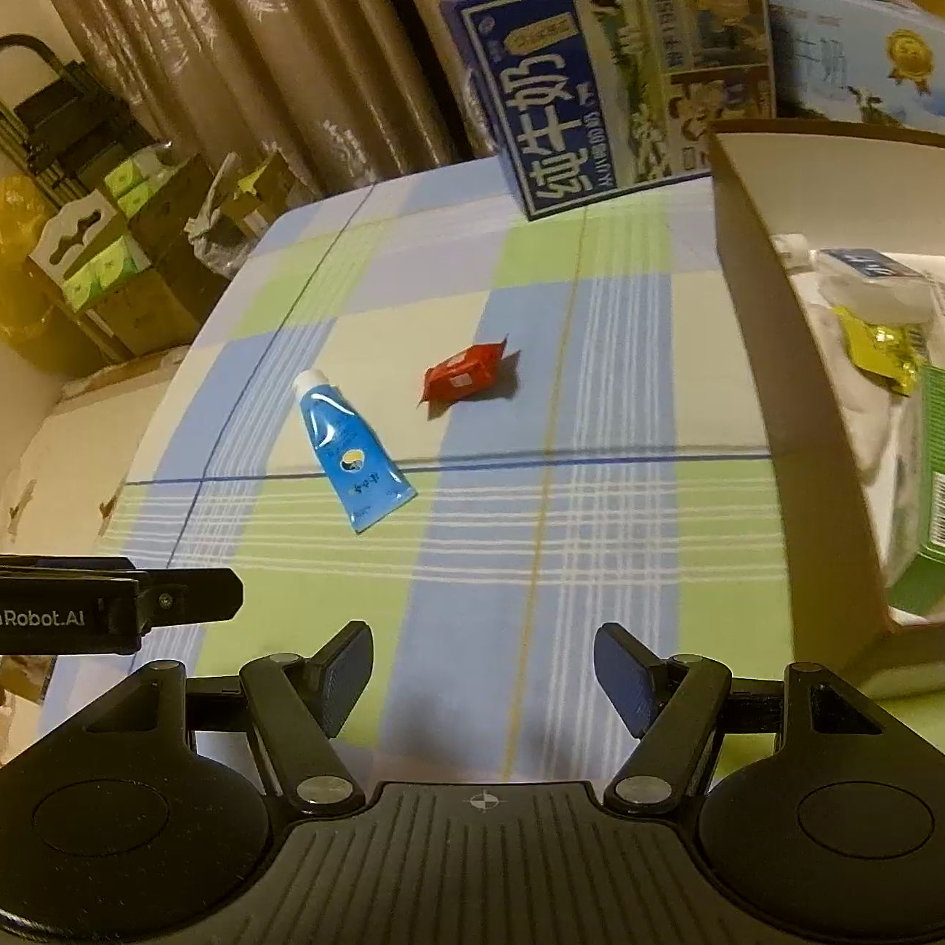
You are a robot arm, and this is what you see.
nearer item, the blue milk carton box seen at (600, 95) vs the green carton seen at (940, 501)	green carton
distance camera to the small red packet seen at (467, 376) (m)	0.345
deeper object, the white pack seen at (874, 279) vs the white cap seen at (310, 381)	white cap
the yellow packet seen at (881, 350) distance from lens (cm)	24.8
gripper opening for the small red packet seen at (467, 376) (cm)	3.0
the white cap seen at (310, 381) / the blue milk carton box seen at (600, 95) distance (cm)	34.0
